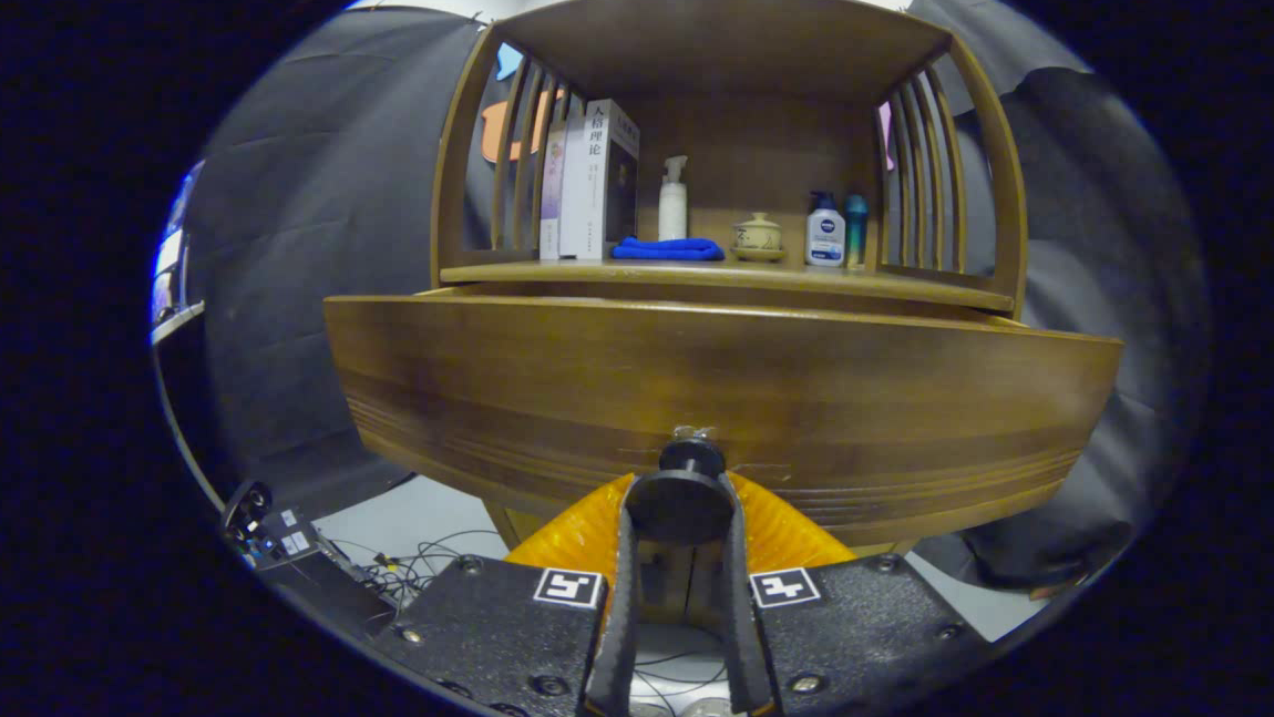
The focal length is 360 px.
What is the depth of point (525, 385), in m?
0.153
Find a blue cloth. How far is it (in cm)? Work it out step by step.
Location: (698, 249)
Endpoints: (615, 248), (721, 249)
Span in the image = sqrt((721 - 615)^2 + (249 - 248)^2) = 106 px
Actual span: about 14.0 cm
Distance = focal length * actual span / span in the image = 360 * 14.0 / 106 = 47.5 cm
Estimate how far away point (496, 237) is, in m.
0.381
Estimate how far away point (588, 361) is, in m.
0.145
